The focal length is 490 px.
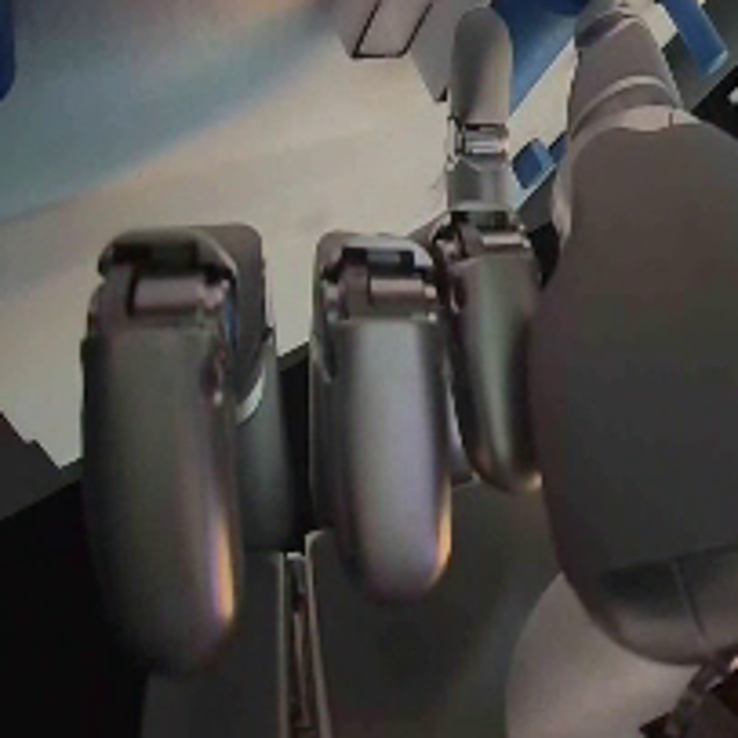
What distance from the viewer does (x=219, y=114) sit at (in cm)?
13.0

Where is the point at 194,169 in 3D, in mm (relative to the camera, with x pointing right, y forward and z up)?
(-56, 146, 45)

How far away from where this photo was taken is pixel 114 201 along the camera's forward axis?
139 mm

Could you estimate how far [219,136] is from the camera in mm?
138

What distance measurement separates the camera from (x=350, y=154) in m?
0.186

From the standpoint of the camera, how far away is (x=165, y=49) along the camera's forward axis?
10.2cm

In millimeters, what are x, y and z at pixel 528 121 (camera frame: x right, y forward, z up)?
(83, 236, 105)

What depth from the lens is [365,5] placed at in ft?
0.343

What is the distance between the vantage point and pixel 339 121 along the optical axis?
16.2 cm

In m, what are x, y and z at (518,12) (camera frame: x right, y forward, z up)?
(0.035, 0.107, 0.073)

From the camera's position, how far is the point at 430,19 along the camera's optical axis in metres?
0.115

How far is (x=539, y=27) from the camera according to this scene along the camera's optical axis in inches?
4.22
